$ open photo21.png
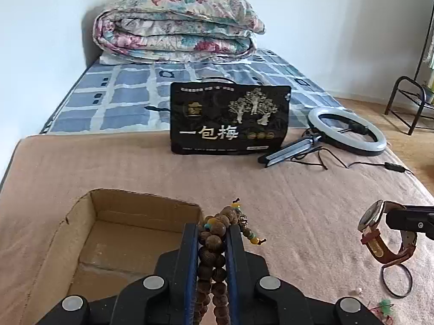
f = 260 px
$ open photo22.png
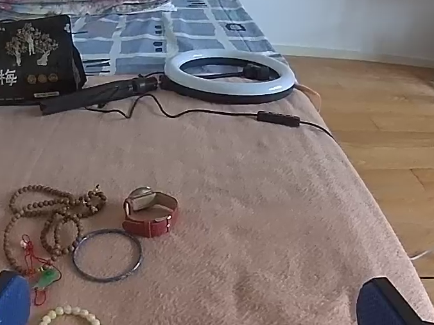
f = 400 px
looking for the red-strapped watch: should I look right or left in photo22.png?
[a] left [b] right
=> [a]
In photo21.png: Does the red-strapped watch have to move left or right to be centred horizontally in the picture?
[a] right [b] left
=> [b]
